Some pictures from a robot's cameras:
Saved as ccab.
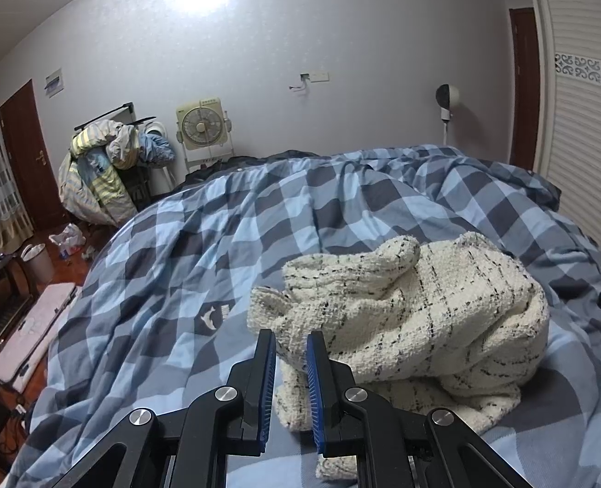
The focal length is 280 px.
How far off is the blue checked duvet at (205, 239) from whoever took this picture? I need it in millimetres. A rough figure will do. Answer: 655
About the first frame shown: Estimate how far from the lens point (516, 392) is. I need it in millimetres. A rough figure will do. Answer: 132
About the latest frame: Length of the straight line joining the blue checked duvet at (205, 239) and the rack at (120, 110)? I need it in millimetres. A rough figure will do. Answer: 2364
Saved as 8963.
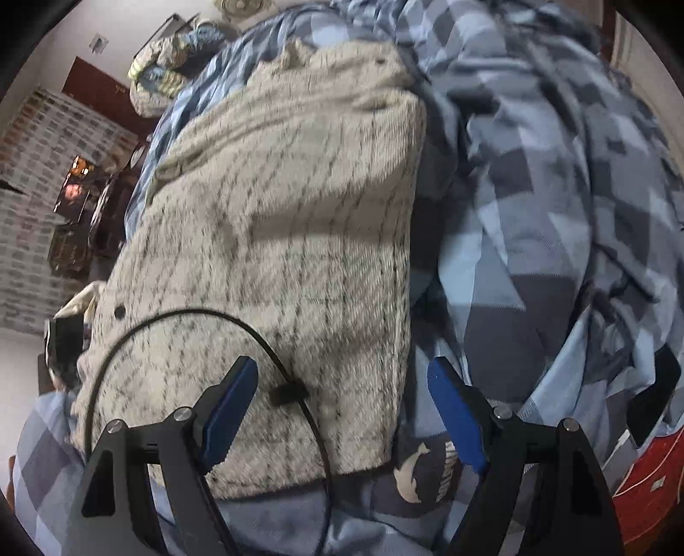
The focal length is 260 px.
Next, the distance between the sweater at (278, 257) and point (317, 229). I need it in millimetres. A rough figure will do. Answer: 35
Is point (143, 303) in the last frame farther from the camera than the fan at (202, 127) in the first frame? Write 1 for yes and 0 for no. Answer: 0
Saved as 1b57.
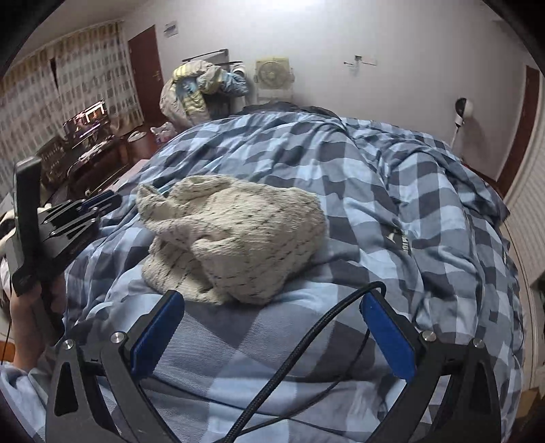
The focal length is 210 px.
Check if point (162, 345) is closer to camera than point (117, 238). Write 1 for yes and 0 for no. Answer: 1
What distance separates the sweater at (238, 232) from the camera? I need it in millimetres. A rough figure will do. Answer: 164
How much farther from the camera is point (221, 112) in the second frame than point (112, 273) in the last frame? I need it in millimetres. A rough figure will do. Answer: 97
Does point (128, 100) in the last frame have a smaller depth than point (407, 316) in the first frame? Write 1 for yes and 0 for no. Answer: 0
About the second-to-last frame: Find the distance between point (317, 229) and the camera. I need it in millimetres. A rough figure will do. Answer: 188
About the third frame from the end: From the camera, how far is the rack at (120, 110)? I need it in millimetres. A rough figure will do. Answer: 2047
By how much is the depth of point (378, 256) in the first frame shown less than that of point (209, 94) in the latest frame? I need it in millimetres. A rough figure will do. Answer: 1349
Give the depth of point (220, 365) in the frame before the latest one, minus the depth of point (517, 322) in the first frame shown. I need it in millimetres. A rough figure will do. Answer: 31
